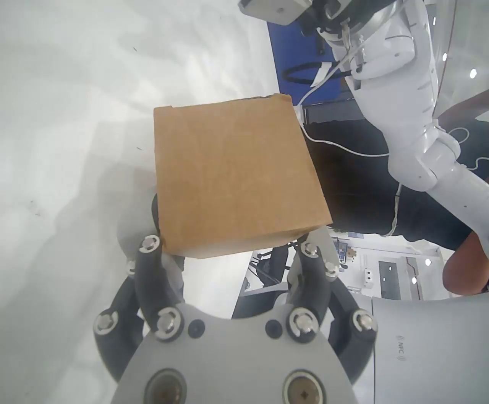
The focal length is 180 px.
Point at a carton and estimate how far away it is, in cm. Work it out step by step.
Pixel: (233, 171)
Opposite edges: (156, 185), (314, 168)
Size in the image = √((314 - 156)² + (185 - 168)²) = 159 px
Real size ≈ 7.9 cm
Distance = focal length · real size / size in the image = 180 · 7.9 / 159 = 8.9 cm
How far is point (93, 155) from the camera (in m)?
0.116
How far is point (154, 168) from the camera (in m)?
0.157
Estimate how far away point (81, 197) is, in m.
0.111
